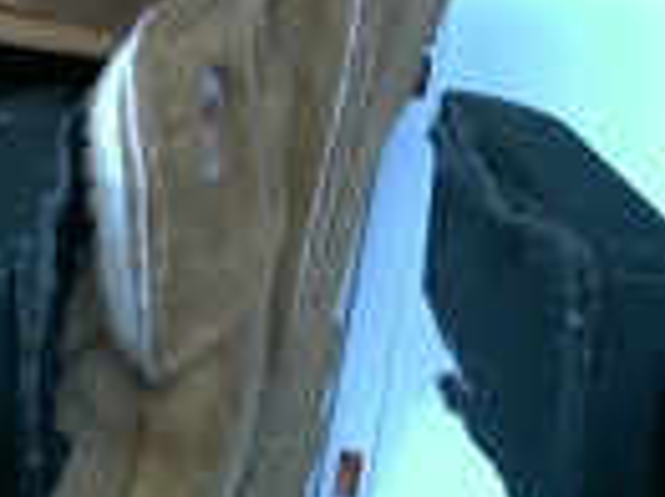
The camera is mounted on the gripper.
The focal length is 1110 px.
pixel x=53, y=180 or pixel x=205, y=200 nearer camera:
pixel x=53, y=180
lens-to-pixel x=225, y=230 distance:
121 mm
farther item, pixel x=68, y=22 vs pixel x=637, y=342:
pixel x=68, y=22
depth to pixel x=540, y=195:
87 mm
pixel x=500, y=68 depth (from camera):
407 mm
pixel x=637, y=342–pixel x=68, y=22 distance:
70 mm
